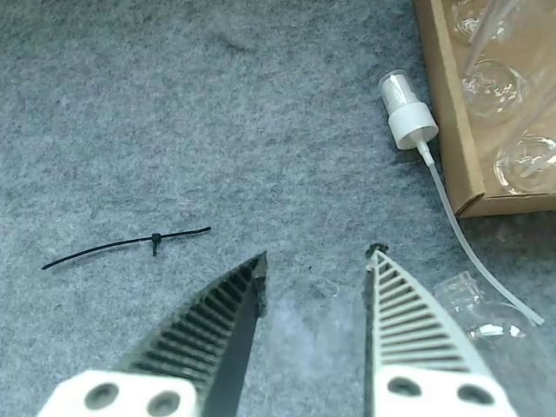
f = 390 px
1. Which would the camera see as farther away: the point at [33, 26] or the point at [361, 327]?
point at [33, 26]
2. Which would the camera see as farther away: the point at [188, 325] or the point at [70, 264]?
point at [70, 264]
3. Quick sanity check: the point at [294, 22] more than 50 centimetres out from the camera?
No
4. Estimate the camera's range to the point at [167, 106]. In cm, please. Number only.
26.3
